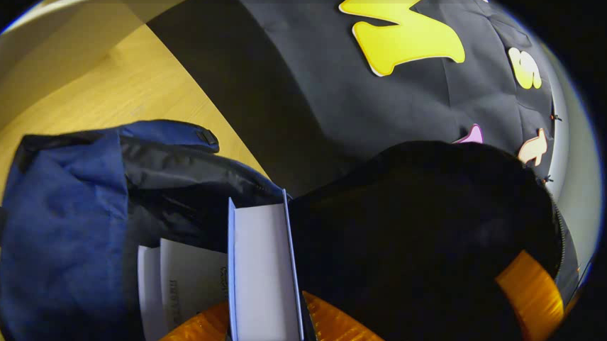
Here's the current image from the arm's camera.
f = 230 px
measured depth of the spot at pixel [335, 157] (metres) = 0.600
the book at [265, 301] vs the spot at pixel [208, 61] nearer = book at [265, 301]
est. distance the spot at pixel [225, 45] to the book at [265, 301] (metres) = 0.488
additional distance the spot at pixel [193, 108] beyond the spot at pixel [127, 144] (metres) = 0.252
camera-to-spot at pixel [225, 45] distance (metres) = 0.381
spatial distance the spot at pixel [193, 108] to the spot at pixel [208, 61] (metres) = 0.125
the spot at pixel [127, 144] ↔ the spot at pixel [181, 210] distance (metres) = 0.101
